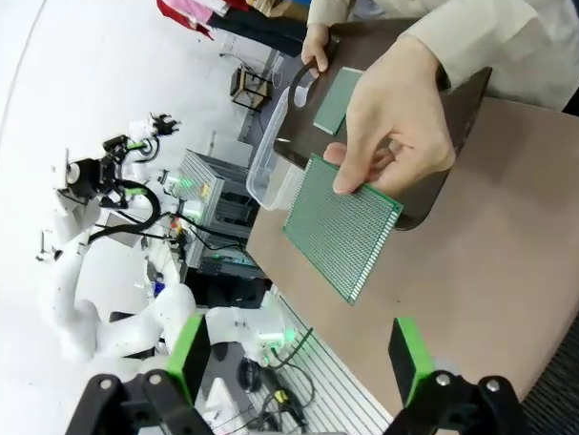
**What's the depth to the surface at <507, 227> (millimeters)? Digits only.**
450

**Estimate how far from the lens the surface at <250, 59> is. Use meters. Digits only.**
3.053

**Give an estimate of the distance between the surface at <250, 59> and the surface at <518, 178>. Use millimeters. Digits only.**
3078

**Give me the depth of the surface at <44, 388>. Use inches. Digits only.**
82.0

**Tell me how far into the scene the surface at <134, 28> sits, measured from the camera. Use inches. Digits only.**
93.5

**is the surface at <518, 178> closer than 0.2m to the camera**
no

